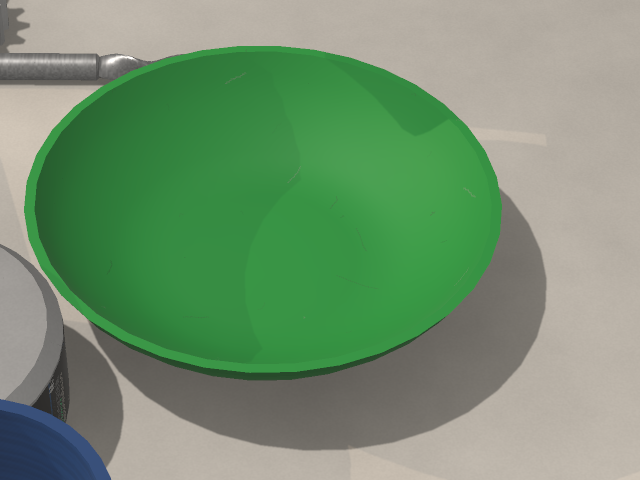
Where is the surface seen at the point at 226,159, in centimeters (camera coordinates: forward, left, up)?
(56.2, 3.0, 2.5)

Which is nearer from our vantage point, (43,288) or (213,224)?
(43,288)

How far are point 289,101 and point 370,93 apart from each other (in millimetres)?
27

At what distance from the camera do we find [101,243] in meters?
0.529

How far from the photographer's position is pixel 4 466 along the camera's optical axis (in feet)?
1.335

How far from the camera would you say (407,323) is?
1.650 feet

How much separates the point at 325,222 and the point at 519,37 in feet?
0.399

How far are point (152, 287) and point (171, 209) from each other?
0.034m

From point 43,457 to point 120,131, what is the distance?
171 millimetres

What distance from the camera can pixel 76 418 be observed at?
493mm

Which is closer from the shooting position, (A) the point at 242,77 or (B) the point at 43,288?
(B) the point at 43,288

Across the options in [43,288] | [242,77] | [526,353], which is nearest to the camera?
[43,288]

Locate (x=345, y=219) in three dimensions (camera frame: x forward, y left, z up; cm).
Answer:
(54.8, -0.8, 0.6)

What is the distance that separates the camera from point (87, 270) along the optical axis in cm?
51.6

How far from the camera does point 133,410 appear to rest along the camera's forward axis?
0.496m

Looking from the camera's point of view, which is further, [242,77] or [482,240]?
[242,77]

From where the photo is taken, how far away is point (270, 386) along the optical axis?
504 mm

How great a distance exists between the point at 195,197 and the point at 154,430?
0.297 feet

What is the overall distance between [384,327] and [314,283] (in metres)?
0.031

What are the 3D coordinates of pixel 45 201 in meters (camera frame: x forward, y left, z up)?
(0.518, 0.080, 0.011)

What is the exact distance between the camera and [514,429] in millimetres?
496

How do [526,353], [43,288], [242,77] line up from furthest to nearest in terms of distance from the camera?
[242,77]
[526,353]
[43,288]

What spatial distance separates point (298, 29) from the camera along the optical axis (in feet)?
2.040
